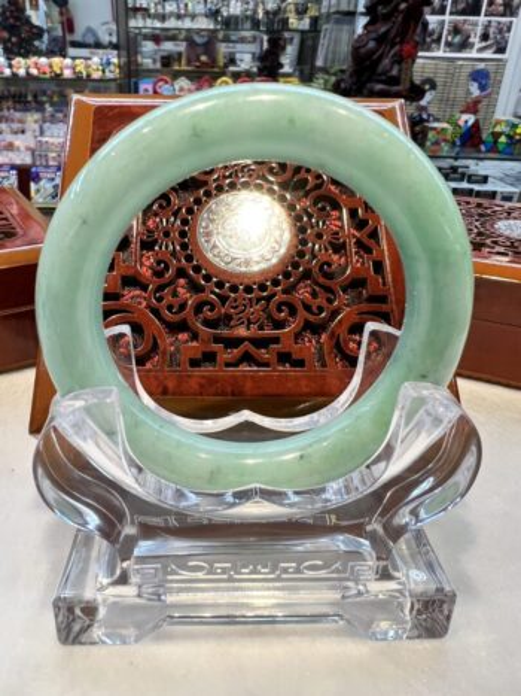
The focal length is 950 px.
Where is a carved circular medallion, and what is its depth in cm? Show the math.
Position in the image: (244, 233)
Opposite edges: (197, 228), (292, 236)
Size in pixels = √((292 - 197)² + (236 - 228)²) = 95 px
Physical size ≈ 2.2 cm
Distance from the camera = focal length · physical size / size in pixels = 950 · 2.2 / 95 = 22.0 cm
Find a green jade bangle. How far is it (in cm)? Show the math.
Position in the image: (258, 139)
Opposite edges: (37, 294), (466, 243)
Size in pixels = √((466 - 37)² + (294 - 243)²) = 432 px
Physical size ≈ 7.2 cm
Distance from the camera = focal length · physical size / size in pixels = 950 · 7.2 / 432 = 15.8 cm
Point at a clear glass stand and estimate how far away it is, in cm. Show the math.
Position in the image: (253, 526)
Opposite edges: (61, 517), (463, 495)
Size in pixels = √((463 - 61)² + (517 - 495)²) = 403 px
Physical size ≈ 7.1 cm
Distance from the camera = focal length · physical size / size in pixels = 950 · 7.1 / 403 = 16.7 cm
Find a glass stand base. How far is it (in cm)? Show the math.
Position in the image: (250, 584)
Opposite edges: (60, 584), (450, 584)
Size in pixels = 450 - 60 = 390 px
Physical size ≈ 7.0 cm
Distance from the camera = focal length · physical size / size in pixels = 950 · 7.0 / 390 = 17.1 cm
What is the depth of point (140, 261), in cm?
21.5
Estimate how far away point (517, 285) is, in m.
0.228
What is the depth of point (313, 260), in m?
0.217
